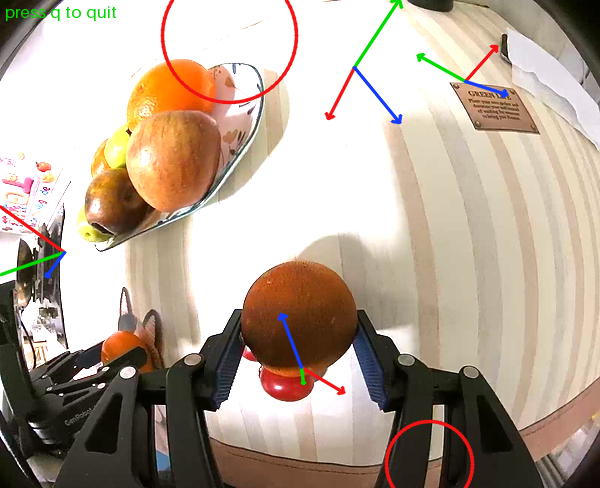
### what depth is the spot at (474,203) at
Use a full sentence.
From the lens, the spot at (474,203) is about 108 millimeters away.

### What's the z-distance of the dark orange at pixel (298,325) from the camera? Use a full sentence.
The estimated depth of the dark orange at pixel (298,325) from the camera is 85 millimeters.

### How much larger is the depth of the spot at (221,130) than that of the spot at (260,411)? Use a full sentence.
The front-to-back separation from the spot at (260,411) back to the spot at (221,130) is 23 millimeters.

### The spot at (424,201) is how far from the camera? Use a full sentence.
The spot at (424,201) has a depth from the camera of 119 millimeters.

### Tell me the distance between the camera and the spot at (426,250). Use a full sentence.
In camera coordinates, the spot at (426,250) has a depth of 117 millimeters.

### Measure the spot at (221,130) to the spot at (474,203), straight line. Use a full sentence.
The distance of the spot at (221,130) from the spot at (474,203) is about 194 millimeters.

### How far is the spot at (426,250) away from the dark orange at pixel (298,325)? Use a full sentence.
A straight line from the spot at (426,250) to the dark orange at pixel (298,325) would be 85 millimeters long.

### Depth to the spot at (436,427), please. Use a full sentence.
The camera is separated from the spot at (436,427) by 101 millimeters.

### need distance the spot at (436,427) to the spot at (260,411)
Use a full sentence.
The distance separating the spot at (436,427) and the spot at (260,411) is roughly 127 millimeters.

